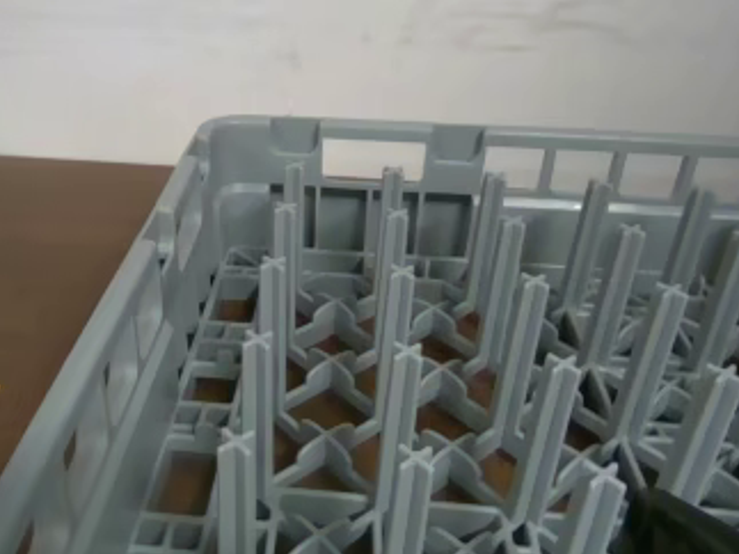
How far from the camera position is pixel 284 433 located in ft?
1.11

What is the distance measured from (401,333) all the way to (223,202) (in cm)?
17.4

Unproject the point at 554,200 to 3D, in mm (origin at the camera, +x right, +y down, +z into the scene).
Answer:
(99, -42, 424)

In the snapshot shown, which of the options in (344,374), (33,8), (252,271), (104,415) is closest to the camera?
(104,415)

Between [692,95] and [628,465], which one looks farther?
[692,95]

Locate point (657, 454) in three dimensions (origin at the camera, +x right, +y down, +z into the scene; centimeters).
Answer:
(12.5, 7.8, 35.3)

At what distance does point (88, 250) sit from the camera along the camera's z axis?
0.49m

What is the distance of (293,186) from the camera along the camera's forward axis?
17.26 inches

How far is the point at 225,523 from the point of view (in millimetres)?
231

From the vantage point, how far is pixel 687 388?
0.39 meters

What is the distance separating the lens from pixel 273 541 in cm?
27.9

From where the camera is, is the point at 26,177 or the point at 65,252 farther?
the point at 26,177

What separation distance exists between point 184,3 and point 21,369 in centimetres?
32.1

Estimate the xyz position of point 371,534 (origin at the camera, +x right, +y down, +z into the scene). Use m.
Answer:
(0.000, 0.100, 0.294)

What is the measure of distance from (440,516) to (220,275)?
0.20 m

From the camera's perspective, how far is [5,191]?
0.56 m

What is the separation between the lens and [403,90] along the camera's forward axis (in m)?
0.59

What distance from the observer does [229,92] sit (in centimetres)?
59.1

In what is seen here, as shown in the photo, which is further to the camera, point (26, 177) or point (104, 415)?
point (26, 177)

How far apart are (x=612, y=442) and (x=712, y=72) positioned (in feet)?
1.15

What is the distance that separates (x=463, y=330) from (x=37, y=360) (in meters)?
0.23

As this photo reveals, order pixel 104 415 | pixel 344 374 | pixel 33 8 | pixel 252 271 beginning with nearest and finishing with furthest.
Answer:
pixel 104 415 → pixel 344 374 → pixel 252 271 → pixel 33 8

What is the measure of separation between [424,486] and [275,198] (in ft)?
0.83
